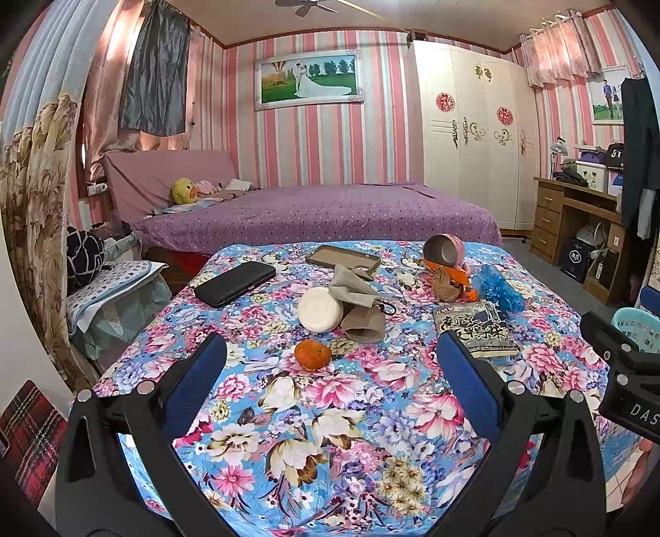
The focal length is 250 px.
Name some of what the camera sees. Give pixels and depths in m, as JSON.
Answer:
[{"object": "floral quilted tablecloth", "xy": [330, 434], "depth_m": 0.182}]

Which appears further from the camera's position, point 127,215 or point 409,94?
point 409,94

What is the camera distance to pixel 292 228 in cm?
115.2

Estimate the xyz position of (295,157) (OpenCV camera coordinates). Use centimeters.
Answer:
(-42.2, -128.3, 291.1)

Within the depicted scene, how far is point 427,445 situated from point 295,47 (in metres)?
3.644

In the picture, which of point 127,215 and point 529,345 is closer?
point 529,345

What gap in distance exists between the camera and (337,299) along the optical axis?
0.318 meters

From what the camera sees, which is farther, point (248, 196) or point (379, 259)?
point (248, 196)

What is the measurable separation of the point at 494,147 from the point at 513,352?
9.145 feet

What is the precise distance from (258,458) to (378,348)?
0.180m

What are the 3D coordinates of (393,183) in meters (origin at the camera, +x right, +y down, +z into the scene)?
(0.729, -0.915, 2.773)

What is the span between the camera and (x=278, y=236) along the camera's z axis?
3.819ft

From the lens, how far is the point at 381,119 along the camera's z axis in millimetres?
2666

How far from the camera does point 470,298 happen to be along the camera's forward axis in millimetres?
334

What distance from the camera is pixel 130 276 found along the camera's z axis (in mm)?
570

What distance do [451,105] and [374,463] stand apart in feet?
9.258

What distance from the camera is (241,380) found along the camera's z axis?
0.774 feet

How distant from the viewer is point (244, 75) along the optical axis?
2504mm
